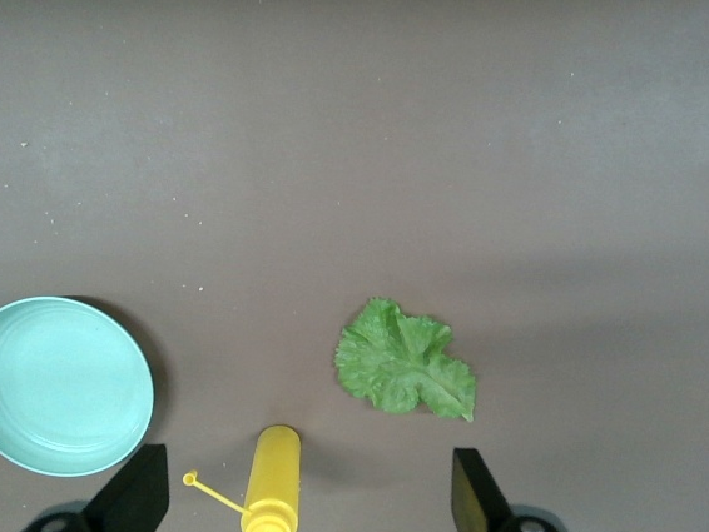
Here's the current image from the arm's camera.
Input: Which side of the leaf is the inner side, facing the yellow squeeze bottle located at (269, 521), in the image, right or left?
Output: left
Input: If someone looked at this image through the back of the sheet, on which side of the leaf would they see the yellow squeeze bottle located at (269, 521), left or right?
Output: right
